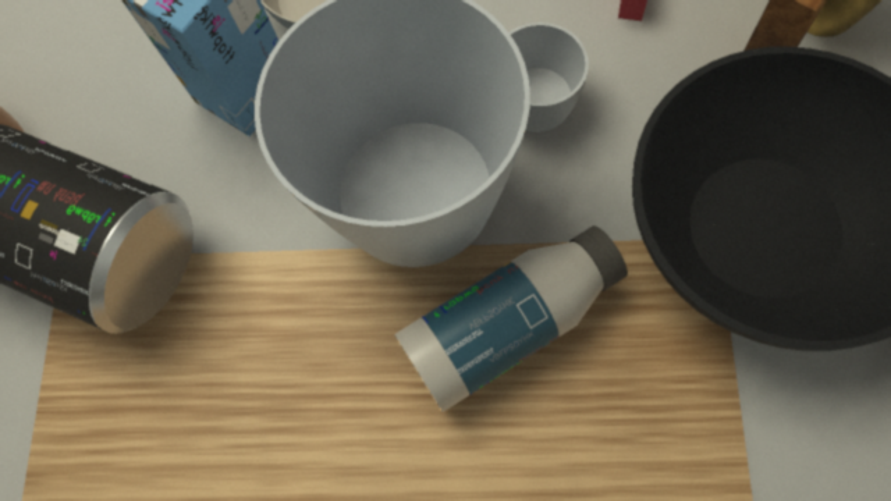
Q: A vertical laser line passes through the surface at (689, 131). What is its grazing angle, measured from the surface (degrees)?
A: Roughly 39°.
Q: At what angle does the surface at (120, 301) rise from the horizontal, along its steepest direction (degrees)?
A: Roughly 90°.
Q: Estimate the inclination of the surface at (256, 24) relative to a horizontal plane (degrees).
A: Roughly 90°.
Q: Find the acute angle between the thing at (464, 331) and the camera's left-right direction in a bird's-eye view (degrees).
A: Roughly 32°.
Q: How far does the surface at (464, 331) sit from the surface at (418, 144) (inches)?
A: Roughly 5 inches.
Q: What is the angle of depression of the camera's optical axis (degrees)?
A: Roughly 70°.
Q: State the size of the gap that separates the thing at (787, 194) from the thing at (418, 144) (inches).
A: Roughly 2 inches.
